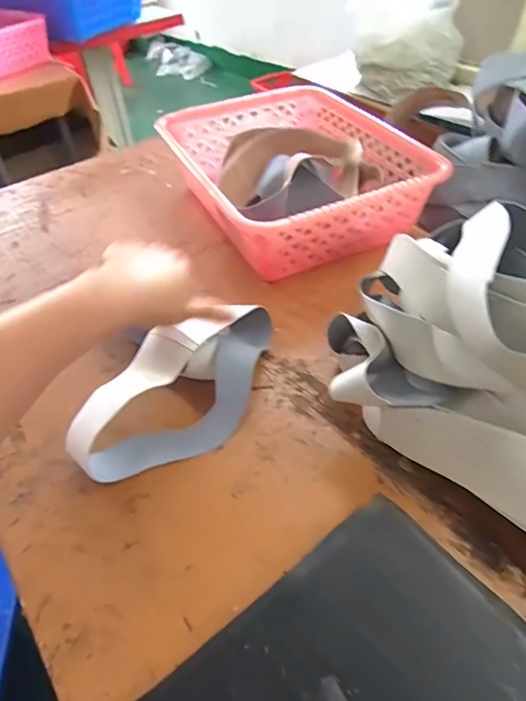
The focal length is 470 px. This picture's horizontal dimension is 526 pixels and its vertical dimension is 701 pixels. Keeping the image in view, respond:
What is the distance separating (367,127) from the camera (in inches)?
30.56

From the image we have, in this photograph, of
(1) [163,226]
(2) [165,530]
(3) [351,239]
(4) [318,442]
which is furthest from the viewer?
(1) [163,226]

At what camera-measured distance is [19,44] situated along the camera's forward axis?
4.270ft

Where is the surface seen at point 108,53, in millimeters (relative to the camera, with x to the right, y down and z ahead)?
(-565, -1086, 1730)

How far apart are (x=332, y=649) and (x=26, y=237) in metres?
0.750

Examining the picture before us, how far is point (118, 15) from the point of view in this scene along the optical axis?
1.459m

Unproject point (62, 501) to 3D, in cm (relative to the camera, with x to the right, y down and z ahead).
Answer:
(-19.5, 14.7, 46.0)

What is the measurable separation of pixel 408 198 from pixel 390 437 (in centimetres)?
36.0

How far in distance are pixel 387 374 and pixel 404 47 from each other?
75.4 centimetres

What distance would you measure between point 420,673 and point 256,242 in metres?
0.475

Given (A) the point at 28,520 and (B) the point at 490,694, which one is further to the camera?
(A) the point at 28,520

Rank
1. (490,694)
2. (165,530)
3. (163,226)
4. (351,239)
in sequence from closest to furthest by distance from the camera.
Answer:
(490,694) → (165,530) → (351,239) → (163,226)

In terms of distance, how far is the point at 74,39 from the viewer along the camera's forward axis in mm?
1389

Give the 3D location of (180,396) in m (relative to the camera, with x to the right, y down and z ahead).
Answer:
(-0.090, 0.050, 0.518)

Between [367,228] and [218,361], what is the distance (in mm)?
300

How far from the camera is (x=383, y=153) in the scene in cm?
75.1

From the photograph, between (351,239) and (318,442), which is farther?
(351,239)

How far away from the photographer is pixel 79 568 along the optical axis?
411mm

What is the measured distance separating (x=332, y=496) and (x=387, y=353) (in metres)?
0.148

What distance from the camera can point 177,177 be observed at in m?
0.899

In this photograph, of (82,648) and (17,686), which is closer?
(82,648)

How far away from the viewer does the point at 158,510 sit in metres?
0.445

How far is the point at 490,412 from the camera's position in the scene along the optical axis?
1.421 feet
